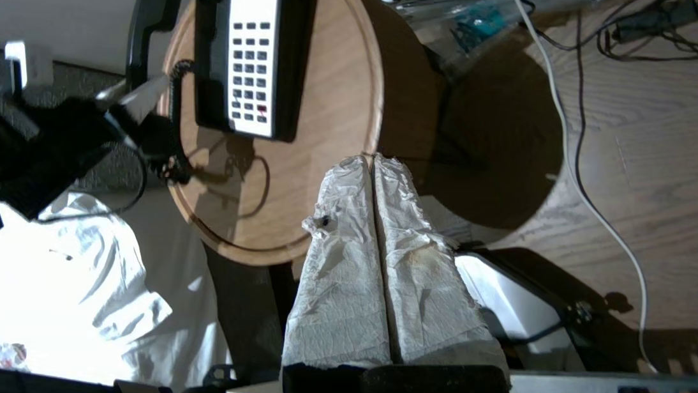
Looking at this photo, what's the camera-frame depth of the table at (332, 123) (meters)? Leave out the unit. 0.474
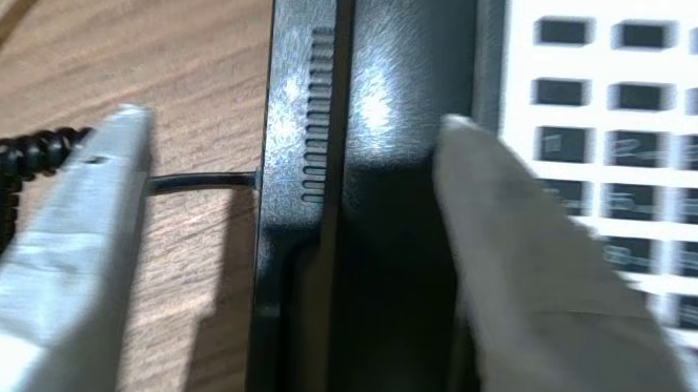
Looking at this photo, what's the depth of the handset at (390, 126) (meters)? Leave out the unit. 0.177
